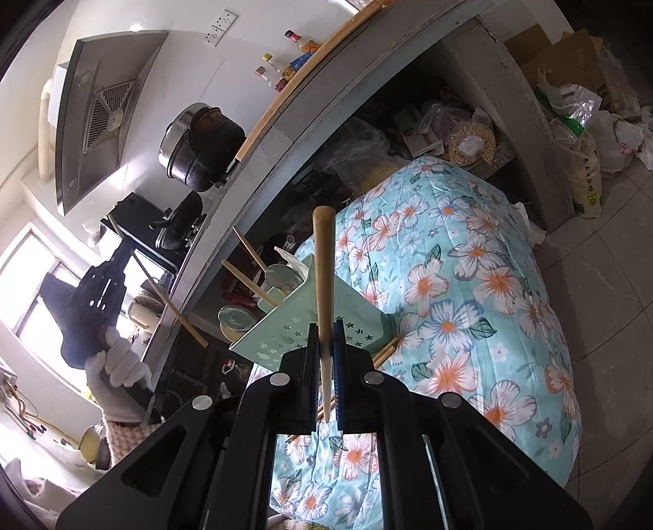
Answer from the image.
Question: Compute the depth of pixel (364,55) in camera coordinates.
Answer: approximately 12.6 in

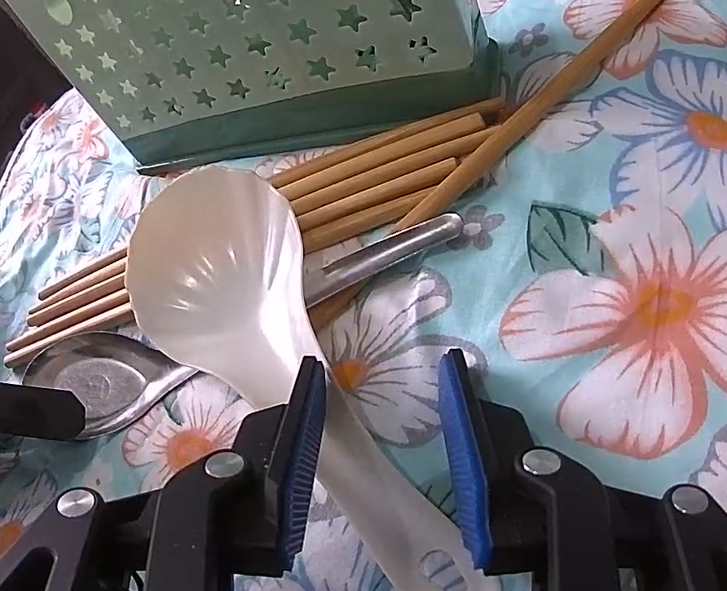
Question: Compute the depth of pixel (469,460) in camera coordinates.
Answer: approximately 3.3 in

